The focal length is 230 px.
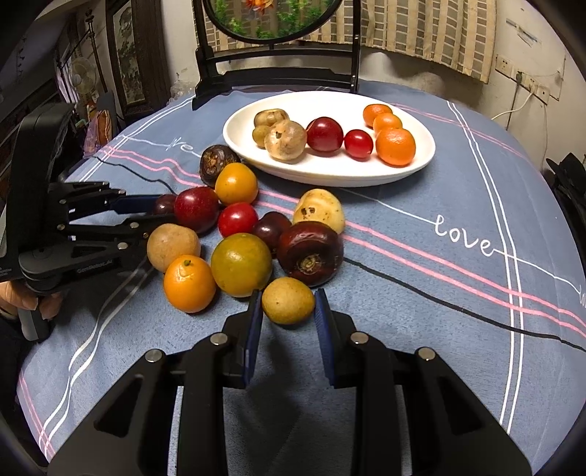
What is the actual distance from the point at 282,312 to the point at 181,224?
0.374ft

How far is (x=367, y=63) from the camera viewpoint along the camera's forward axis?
2.401 ft

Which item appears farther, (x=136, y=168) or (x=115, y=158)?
(x=115, y=158)

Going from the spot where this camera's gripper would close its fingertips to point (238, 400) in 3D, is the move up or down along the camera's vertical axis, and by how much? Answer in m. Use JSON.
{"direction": "down", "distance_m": 0.054}

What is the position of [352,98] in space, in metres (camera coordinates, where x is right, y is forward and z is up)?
(0.100, 0.301, 0.227)

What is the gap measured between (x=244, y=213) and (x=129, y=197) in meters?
0.12

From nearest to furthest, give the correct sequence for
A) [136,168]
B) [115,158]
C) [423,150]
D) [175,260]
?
1. [175,260]
2. [423,150]
3. [136,168]
4. [115,158]

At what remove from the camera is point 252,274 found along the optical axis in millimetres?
120

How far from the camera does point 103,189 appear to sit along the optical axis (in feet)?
0.50

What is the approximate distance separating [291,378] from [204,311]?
0.07 meters

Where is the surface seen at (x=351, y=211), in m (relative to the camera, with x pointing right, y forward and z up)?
(0.052, 0.185, 0.024)

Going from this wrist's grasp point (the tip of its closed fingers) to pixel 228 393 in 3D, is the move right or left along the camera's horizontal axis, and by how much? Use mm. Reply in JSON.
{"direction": "left", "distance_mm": 36}

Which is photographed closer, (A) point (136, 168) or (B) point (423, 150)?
(B) point (423, 150)

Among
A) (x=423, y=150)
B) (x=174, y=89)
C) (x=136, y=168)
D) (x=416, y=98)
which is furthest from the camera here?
(x=174, y=89)

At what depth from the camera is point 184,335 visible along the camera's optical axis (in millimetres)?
127

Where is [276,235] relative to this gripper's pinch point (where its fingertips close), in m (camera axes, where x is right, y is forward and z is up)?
(-0.010, 0.017, 0.039)

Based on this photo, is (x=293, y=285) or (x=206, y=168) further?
(x=206, y=168)

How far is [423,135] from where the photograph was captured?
22.2 cm

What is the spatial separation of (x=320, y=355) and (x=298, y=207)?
9.8 centimetres

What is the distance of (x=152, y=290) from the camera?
0.15 m

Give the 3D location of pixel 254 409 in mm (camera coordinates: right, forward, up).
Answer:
(-20, 97, -94)

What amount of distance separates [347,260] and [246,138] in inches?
7.62

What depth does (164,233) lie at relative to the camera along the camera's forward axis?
0.14 meters

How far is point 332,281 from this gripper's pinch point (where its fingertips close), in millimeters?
33

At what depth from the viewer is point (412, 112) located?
12.24 inches

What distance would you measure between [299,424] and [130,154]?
0.42 metres

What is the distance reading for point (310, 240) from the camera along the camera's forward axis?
0.13m
